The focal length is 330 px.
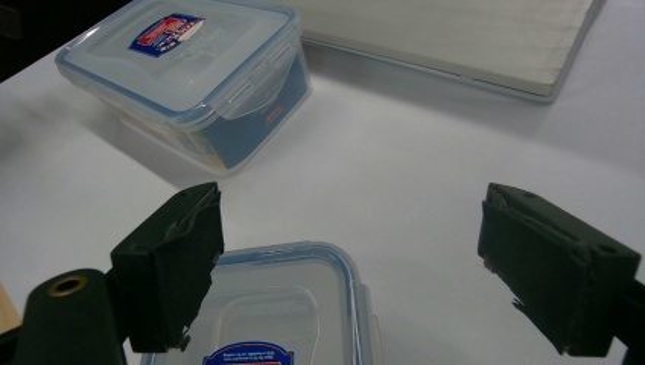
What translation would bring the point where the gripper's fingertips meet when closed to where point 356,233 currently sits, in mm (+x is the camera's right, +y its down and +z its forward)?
(13, 25, 91)

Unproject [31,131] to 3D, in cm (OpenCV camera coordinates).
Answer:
(-30.2, -5.2, 34.1)

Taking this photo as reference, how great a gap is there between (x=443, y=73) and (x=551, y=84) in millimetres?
73

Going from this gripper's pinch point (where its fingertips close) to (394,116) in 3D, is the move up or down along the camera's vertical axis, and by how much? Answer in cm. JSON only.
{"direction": "up", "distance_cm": 5.7}

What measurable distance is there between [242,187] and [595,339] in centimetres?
21.2

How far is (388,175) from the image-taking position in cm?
22.2

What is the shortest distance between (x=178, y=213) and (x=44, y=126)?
1.215 feet

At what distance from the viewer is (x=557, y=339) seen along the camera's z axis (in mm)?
68

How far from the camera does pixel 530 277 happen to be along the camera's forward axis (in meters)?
0.074

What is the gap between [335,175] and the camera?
232 mm

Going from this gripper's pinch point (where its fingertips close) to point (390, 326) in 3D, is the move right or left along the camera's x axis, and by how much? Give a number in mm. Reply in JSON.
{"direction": "right", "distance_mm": 26}

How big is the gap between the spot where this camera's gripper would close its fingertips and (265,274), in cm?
5.8

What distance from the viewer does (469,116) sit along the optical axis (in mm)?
237

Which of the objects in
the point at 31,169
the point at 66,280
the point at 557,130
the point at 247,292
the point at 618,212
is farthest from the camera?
the point at 31,169

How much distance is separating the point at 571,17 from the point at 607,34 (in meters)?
0.031

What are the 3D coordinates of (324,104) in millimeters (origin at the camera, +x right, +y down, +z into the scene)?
(2, -65, 275)

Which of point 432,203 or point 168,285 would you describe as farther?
point 432,203

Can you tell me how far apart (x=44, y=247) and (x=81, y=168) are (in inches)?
2.99

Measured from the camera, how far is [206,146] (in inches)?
8.74

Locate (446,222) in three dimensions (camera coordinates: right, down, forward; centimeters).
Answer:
(7.4, 2.4, 19.5)

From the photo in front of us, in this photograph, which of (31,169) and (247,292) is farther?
(31,169)

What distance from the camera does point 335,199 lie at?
0.220 metres

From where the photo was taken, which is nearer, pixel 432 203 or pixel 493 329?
pixel 493 329

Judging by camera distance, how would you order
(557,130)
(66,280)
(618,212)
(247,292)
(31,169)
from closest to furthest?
1. (66,280)
2. (247,292)
3. (618,212)
4. (557,130)
5. (31,169)

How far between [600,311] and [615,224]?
0.503 ft

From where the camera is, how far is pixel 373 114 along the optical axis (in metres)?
0.257

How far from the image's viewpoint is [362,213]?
0.690 feet
